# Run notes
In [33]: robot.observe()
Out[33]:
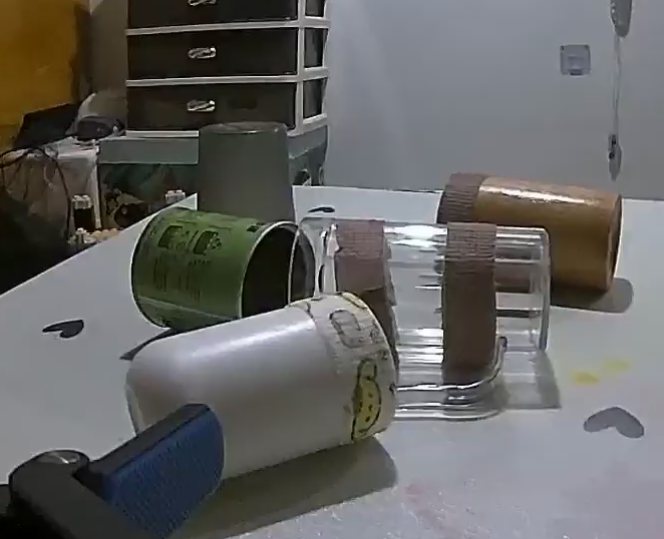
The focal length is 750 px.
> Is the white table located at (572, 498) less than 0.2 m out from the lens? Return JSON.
{"answer": false}
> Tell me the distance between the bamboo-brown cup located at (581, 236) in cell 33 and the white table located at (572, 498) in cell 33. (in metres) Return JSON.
{"answer_m": 0.234}
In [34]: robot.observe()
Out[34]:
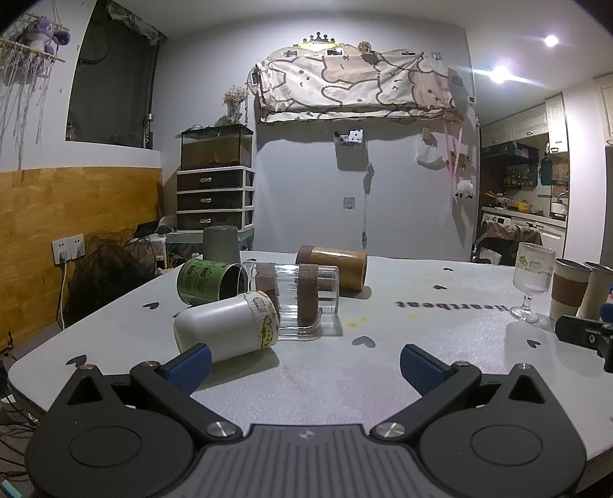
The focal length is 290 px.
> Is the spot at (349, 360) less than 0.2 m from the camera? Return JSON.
{"answer": false}
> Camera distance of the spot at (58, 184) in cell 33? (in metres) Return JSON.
{"answer_m": 1.210}
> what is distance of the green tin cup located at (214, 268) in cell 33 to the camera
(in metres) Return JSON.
{"answer_m": 0.398}
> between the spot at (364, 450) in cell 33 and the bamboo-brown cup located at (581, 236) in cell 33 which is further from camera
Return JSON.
{"answer": "bamboo-brown cup located at (581, 236) in cell 33"}
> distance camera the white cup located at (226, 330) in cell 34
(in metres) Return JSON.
{"answer_m": 0.266}
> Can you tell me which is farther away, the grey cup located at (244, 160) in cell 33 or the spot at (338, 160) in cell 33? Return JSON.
{"answer": "spot at (338, 160) in cell 33"}
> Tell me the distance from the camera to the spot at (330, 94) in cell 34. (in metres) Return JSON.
{"answer_m": 1.145}
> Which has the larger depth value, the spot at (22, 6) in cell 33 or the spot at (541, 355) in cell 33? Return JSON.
{"answer": "spot at (22, 6) in cell 33"}
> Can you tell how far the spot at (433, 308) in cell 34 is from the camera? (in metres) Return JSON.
{"answer_m": 0.438}
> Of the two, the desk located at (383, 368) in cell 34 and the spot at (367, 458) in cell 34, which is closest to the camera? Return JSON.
{"answer": "spot at (367, 458) in cell 34"}
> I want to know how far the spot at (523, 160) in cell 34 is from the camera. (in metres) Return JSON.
{"answer_m": 2.312}
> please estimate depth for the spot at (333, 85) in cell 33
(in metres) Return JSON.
{"answer_m": 1.418}
